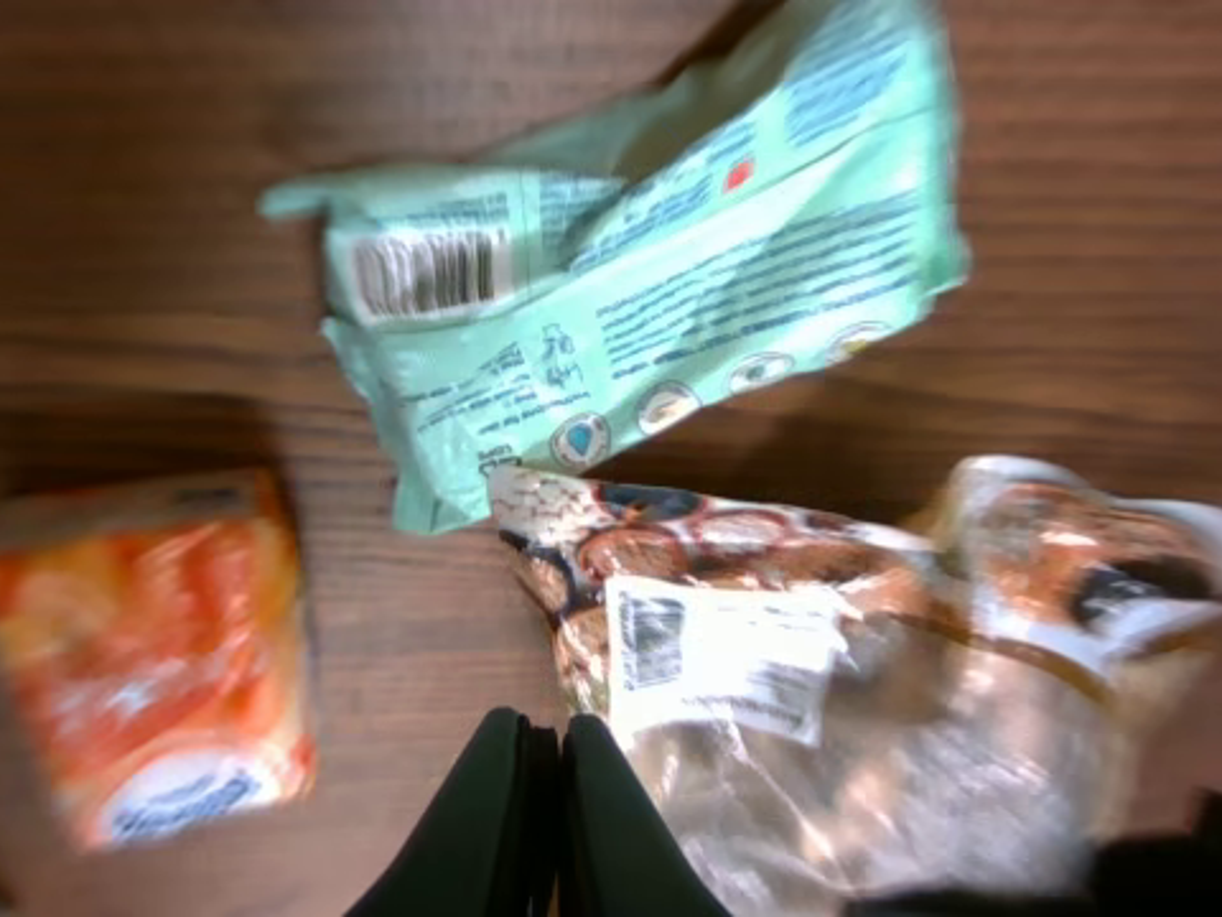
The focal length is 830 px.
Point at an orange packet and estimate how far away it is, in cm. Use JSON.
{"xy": [136, 576], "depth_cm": 15.3}
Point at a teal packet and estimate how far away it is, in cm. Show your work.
Pixel: (581, 281)
Edge pixels: (341, 366), (954, 145)
Size in the image = √((954 − 341)² + (366 − 145)²) = 652 px
True size ≈ 12.0 cm
Depth = focal length × true size ÷ size in the image = 830 × 12.0 ÷ 652 = 15.3 cm
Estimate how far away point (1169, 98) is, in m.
0.189
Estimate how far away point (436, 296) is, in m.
0.144
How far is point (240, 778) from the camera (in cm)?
17.6
